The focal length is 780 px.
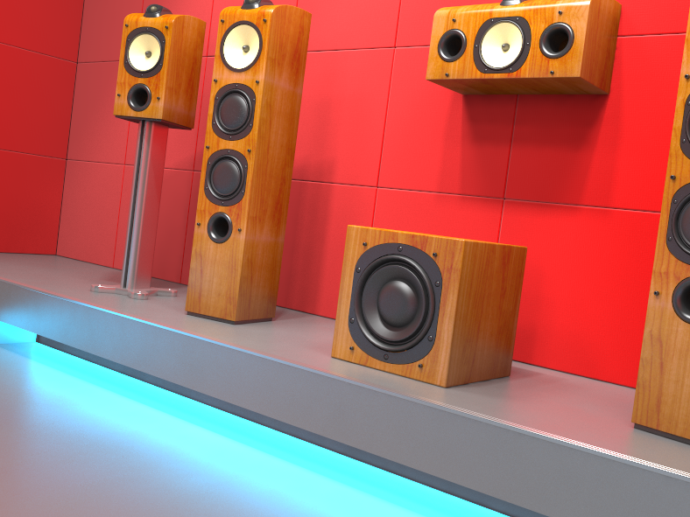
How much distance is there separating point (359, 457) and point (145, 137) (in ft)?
4.71

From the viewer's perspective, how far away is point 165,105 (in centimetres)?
274

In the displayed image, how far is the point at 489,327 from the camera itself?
2011mm

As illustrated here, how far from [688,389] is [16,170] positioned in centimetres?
327

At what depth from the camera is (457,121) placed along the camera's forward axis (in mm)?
2581

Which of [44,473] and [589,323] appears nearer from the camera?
[44,473]

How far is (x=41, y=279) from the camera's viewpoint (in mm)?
2967

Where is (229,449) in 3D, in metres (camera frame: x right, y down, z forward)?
(-0.30, 0.49, 2.00)

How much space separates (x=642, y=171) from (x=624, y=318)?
1.38ft

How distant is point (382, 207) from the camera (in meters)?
2.76

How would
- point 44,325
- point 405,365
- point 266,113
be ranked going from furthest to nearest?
1. point 44,325
2. point 266,113
3. point 405,365

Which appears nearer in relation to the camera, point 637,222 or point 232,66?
point 637,222

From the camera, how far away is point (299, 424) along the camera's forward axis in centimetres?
192

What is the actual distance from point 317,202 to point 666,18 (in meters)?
1.35

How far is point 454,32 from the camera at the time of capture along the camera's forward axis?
91.7 inches

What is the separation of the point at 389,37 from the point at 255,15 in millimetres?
560

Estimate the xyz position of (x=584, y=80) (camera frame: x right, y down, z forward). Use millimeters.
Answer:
(657, -488, 2129)

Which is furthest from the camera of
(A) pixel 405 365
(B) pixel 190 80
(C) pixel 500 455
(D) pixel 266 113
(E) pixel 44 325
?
(B) pixel 190 80

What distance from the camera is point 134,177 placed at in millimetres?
2813

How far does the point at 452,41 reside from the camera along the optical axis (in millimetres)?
2373

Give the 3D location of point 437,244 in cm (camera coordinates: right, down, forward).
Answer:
(23, -3, 190)

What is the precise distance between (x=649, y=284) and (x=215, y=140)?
138 centimetres

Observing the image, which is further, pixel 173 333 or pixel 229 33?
pixel 229 33
